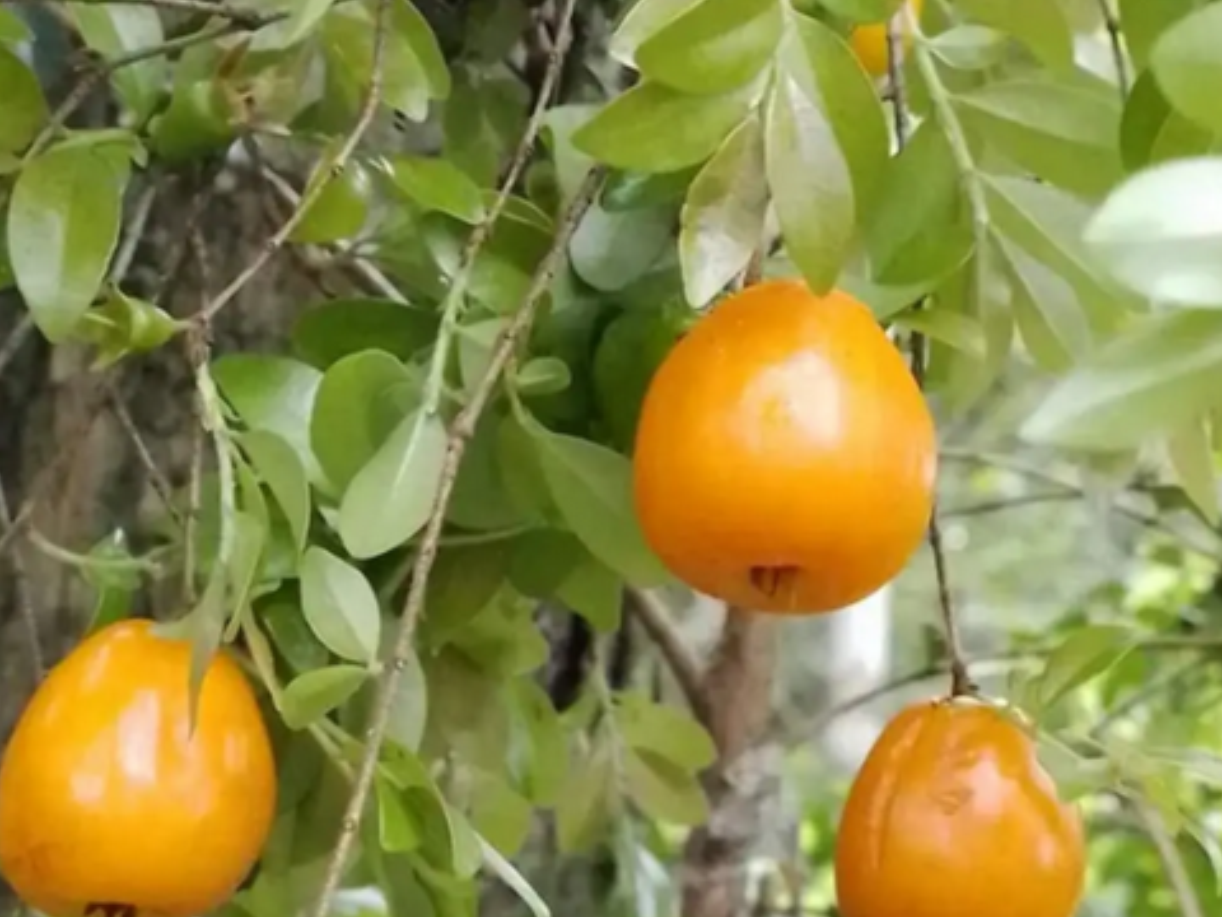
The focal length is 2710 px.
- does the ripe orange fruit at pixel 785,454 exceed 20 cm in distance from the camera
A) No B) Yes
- B) Yes
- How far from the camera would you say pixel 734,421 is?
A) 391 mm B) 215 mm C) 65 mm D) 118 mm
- A) 391 mm
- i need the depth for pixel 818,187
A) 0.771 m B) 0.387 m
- B) 0.387 m
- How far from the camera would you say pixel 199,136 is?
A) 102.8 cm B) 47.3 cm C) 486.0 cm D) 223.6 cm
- B) 47.3 cm
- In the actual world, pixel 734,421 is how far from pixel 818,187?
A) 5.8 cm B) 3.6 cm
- B) 3.6 cm
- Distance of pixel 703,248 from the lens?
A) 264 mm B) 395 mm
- B) 395 mm
